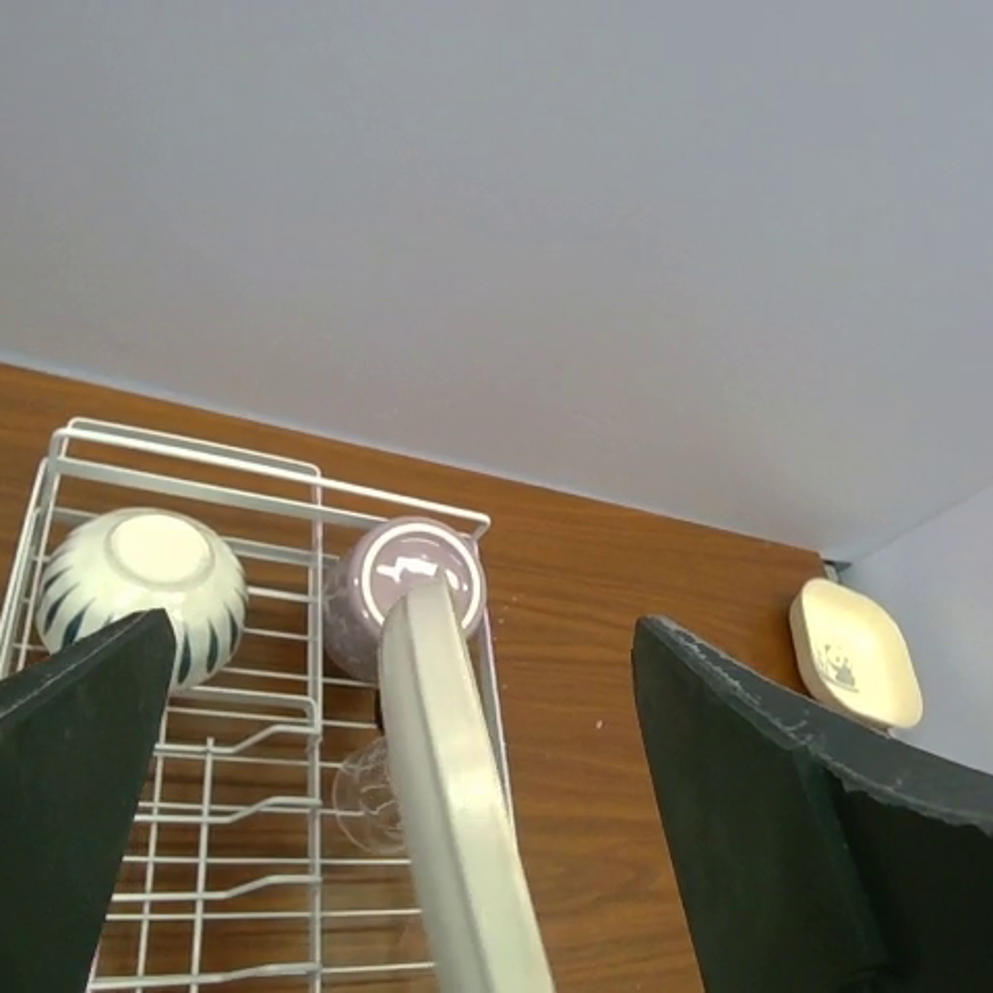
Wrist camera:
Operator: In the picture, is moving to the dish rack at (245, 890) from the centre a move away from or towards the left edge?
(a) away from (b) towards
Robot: b
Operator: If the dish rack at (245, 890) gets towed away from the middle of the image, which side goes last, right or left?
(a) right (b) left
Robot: a
